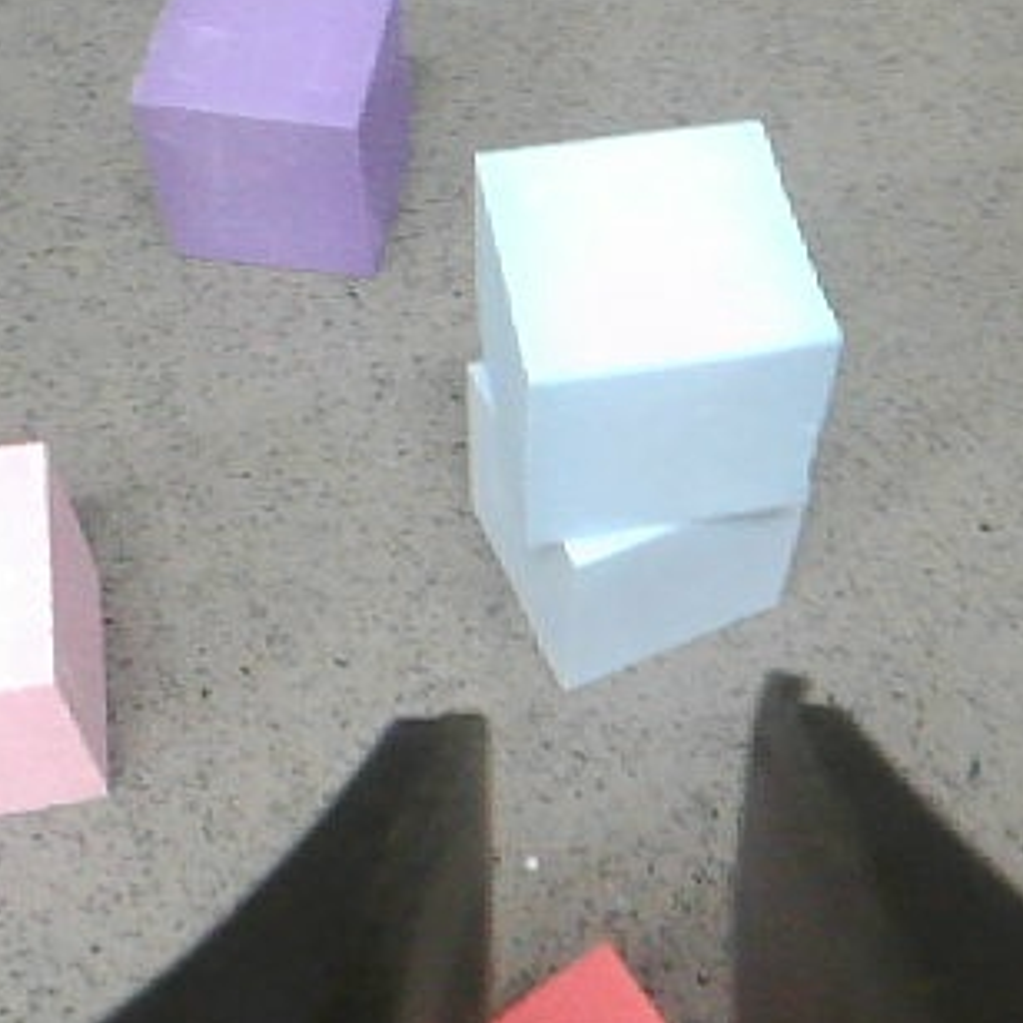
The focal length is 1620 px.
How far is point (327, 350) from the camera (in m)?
0.449
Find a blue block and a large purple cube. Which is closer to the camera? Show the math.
Blue block: at (659, 337), depth ≈ 30.3 cm
Large purple cube: at (274, 81), depth ≈ 42.3 cm
Compare the depths: 30.3 < 42.3
Closer: blue block
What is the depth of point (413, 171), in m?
0.489
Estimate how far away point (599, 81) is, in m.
0.515
